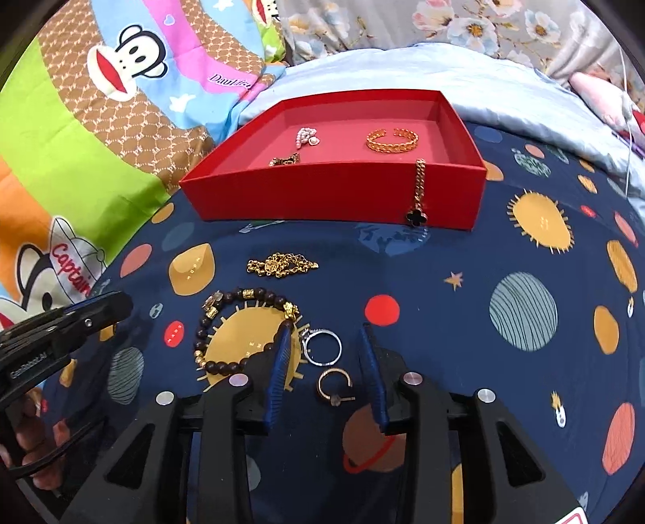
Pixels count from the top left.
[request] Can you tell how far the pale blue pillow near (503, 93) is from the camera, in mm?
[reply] About 303 millimeters.
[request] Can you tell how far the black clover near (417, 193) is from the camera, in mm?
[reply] About 139 millimeters.
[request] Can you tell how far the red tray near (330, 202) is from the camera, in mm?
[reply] About 165 millimeters.
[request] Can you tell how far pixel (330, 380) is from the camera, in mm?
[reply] About 115 millimeters.
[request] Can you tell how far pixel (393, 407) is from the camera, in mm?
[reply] About 68 millimeters.
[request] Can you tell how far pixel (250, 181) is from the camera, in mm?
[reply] About 167 millimeters.
